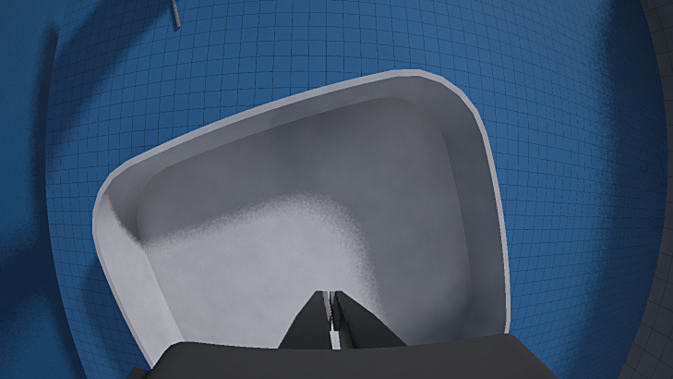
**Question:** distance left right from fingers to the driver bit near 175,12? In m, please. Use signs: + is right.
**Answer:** -0.119

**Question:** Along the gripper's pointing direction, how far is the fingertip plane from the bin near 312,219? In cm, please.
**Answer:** 7.9

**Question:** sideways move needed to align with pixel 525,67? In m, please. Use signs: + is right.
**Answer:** 0.189

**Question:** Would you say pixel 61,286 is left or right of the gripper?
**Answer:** left

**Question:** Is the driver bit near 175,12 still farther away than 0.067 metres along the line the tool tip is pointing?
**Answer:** yes

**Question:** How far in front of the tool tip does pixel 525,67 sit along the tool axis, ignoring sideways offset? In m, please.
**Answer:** 0.087

